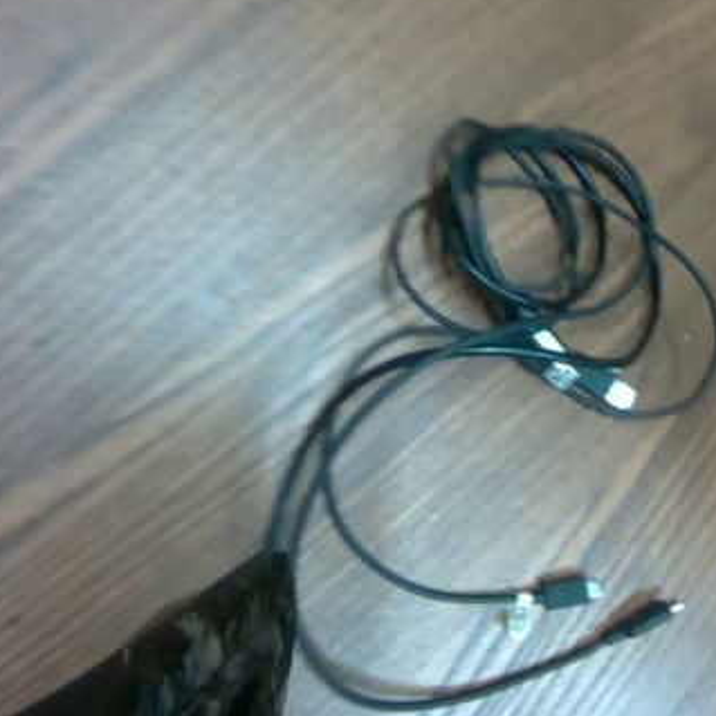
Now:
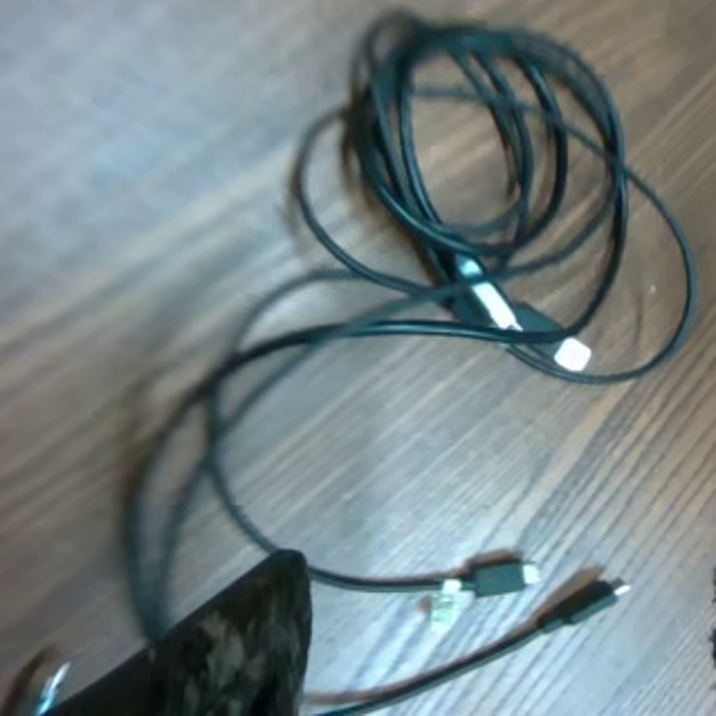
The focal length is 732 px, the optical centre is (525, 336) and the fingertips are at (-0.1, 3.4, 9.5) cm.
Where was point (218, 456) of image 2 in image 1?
[330, 477]
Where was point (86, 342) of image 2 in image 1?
[230, 386]
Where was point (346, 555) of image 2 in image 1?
[434, 570]
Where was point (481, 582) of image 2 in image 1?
[550, 596]
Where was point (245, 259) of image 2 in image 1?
[350, 319]
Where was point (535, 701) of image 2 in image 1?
[603, 711]
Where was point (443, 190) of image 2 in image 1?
[508, 258]
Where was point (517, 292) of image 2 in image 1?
[571, 338]
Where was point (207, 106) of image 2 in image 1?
[321, 201]
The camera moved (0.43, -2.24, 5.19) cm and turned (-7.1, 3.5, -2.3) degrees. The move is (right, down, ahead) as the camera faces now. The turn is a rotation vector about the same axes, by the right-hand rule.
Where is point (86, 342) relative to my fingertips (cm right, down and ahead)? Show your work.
Match in image 1: (230, 386)
Lens distortion: small
Corrected for the turn = (230, 386) rotated by (7.1, -3.5, 2.3) degrees = (177, 282)
Shift in x = 177 - 86 = 91 px
Pixels from centre = 177 - 525 = -348 px
Depth = (focal length · move right - pixels from centre · move ahead) / shift = (732 · 0.43 - (-348) · 5.19) / 91 = (314.76 - (-1806.12)) / 91 = 2120.88 / 91 = 23.3 cm
Right of the camera = (x - centre x) · depth / focal length = (86 - 525) · 23.3 / 732 = -14.0 cm
Down from the camera = (y - centre y) · depth / focal length = (342 - 336) · 23.3 / 732 = 0.2 cm
From the fingertips = (right, down, depth) - fingertips = (-14.0, 0.2, 23.3) - (-0.1, 3.4, 9.5) = (-13.9, -3.2, 13.8) cm
Between the fingers? no
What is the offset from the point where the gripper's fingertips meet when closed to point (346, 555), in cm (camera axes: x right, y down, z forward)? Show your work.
Match in image 1: (434, 570)
Lens distortion: small
Corrected for the turn = (434, 570) rotated by (7.1, -3.5, 2.3) degrees = (384, 471)
Shift in y = 471 - 555 = -84 px
Pixels from centre = 471 - 336 = 135 px
Depth = (focal length · move down - pixels from centre · move ahead) / shift = (732 · (-2.24) - 135 · 5.19) / (-84) = (-1639.68 - 700.65) / (-84) = -2340.33 / (-84) = 27.9 cm
Right of the camera = (x - centre x) · depth / focal length = (346 - 525) · 27.9 / 732 = -6.8 cm
Down from the camera = (y - centre y) · depth / focal length = (555 - 336) · 27.9 / 732 = 8.3 cm
From the fingertips = (right, down, depth) - fingertips = (-6.8, 8.3, 27.9) - (-0.1, 3.4, 9.5) = (-6.7, 4.9, 18.4) cm
Between the fingers? no
